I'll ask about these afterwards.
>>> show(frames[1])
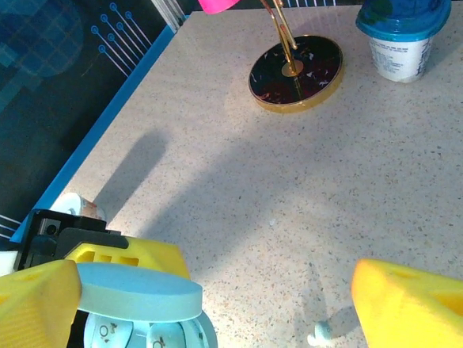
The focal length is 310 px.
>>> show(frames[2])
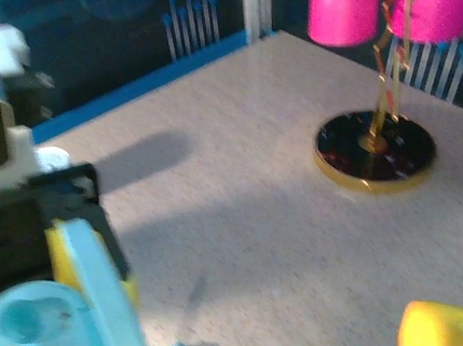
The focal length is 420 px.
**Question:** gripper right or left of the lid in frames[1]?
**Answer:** right

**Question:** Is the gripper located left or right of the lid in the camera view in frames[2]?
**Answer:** right

